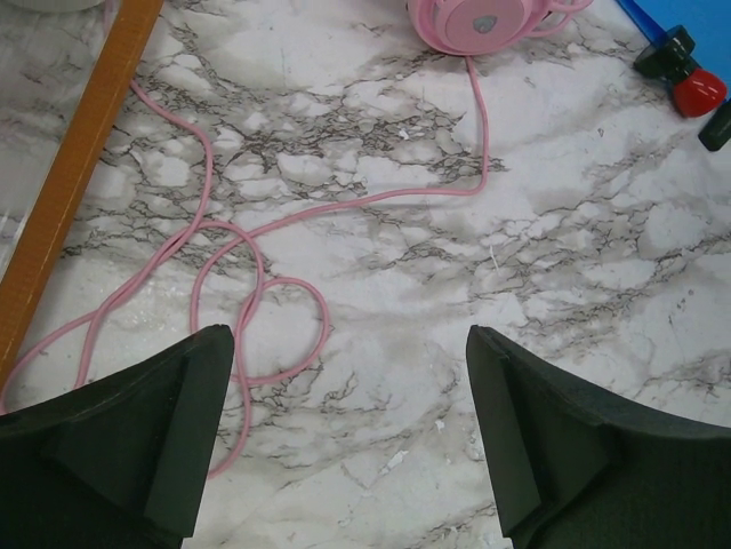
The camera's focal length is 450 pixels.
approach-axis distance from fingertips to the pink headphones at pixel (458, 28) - 25 centimeters.
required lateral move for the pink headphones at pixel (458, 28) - Right.
